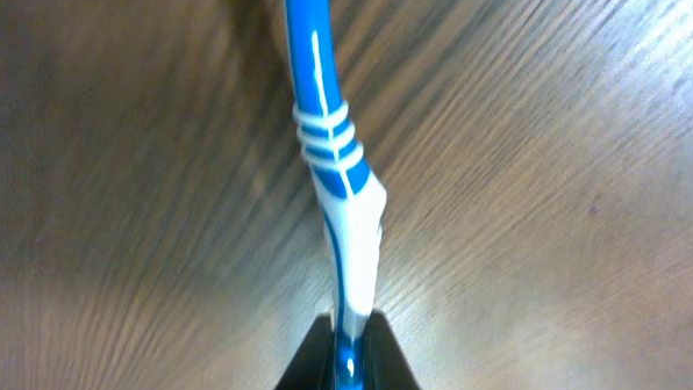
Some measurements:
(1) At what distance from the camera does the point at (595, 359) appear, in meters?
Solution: 0.121 m
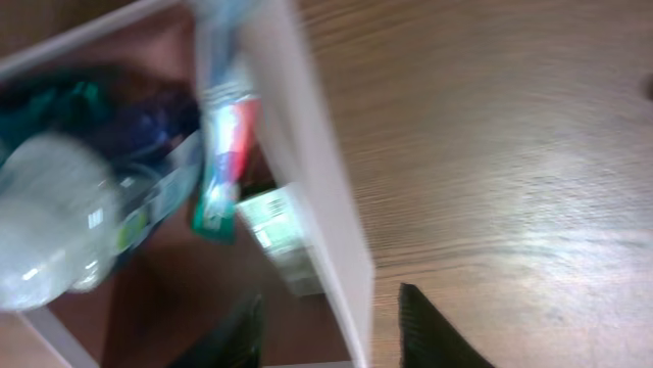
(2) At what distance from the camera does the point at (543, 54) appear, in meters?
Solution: 0.170 m
